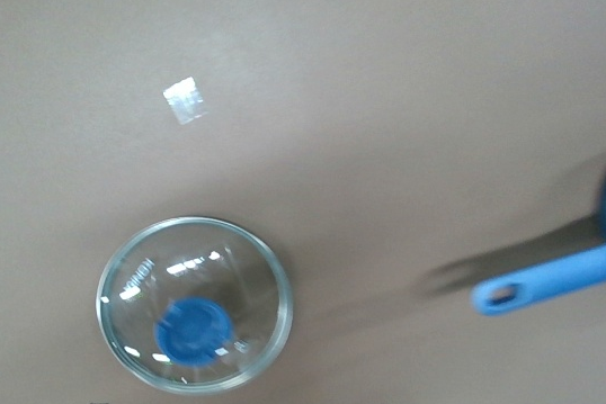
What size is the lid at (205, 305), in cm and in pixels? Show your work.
Real size ≈ 17.8 cm
Opposite edges: (97, 305), (292, 305)
Size in the image = 292 − 97 = 195 px
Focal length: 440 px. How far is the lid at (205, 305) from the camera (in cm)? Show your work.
Depth = focal length × real size / size in the image = 440 × 17.8 / 195 = 40.2 cm
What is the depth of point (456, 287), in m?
0.427
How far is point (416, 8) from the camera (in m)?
0.355
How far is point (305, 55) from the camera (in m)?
0.356
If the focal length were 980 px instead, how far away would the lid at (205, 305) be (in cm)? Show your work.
Depth = focal length × real size / size in the image = 980 × 17.8 / 195 = 89.5 cm
